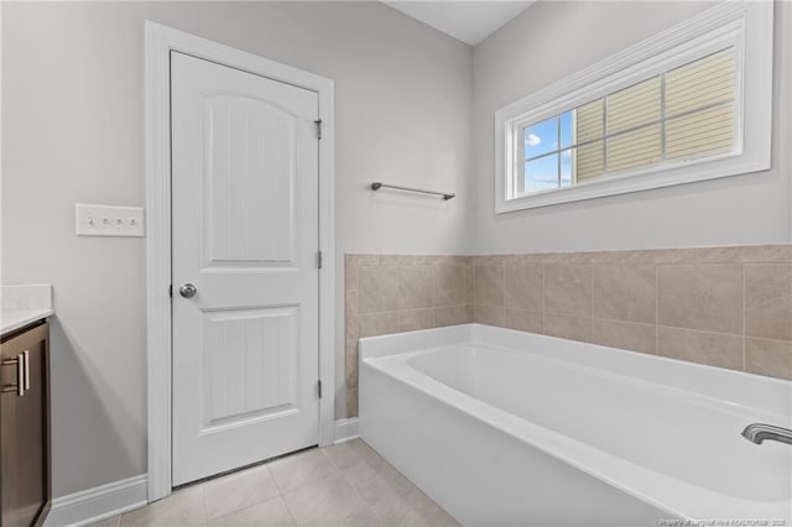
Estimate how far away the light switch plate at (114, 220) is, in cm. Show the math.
Edge pixels: (74, 219), (144, 221)
Actual span ≈ 28.6 cm
Span in the image = √((144 − 74)² + (221 − 219)²) = 70 px
Focal length ≈ 350 px
Depth = focal length × actual span ÷ span in the image = 350 × 28.6 ÷ 70 = 143.0 cm
